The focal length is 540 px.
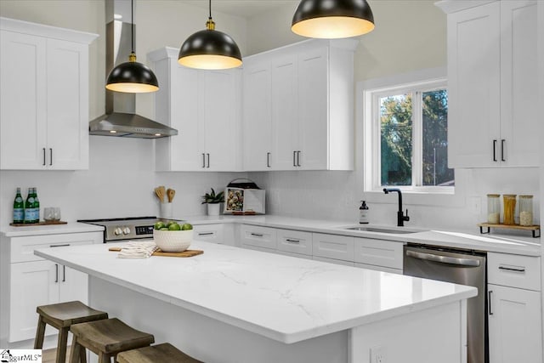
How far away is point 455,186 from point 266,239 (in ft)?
5.71

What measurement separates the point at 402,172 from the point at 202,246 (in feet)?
7.33

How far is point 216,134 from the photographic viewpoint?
5578mm

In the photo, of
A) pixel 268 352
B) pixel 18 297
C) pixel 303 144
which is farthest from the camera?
pixel 303 144

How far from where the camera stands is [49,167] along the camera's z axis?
4.47 m

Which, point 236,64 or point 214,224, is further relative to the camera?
point 214,224

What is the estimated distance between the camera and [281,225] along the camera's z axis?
477 centimetres

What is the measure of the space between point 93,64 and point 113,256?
2681mm

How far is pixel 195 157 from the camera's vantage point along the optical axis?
17.8 ft

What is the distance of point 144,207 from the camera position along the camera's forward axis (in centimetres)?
545

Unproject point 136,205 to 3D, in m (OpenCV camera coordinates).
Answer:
(-1.36, 0.24, 5.38)

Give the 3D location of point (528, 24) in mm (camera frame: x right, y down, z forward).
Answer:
(1606, -985, 3365)

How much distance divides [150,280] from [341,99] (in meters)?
3.08

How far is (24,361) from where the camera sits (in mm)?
3010

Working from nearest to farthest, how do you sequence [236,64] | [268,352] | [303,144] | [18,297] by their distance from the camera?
[268,352] < [236,64] < [18,297] < [303,144]

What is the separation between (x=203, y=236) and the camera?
509cm

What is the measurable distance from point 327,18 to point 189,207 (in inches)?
151

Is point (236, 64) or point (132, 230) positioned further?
point (132, 230)

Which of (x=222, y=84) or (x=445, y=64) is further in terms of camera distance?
(x=222, y=84)

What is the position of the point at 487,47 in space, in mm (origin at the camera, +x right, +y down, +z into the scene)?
(1429, -891, 3562)

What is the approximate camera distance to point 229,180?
614 centimetres

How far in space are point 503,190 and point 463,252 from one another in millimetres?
737

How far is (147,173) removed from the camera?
5.46 metres
